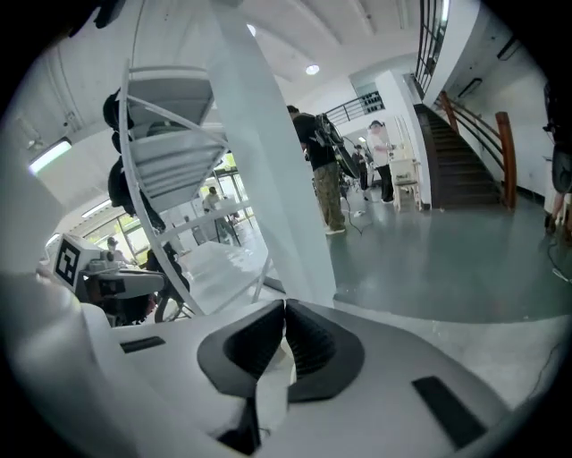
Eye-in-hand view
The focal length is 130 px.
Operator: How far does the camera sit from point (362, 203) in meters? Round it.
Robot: approx. 2.8 m
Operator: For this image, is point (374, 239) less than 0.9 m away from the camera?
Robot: no
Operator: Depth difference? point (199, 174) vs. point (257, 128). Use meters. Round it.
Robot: approx. 0.7 m
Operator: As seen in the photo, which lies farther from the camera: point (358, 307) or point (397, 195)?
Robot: point (397, 195)
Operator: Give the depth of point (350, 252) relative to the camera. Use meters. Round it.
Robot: approx. 1.2 m
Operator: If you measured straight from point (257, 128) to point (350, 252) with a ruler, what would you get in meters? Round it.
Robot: approx. 1.2 m
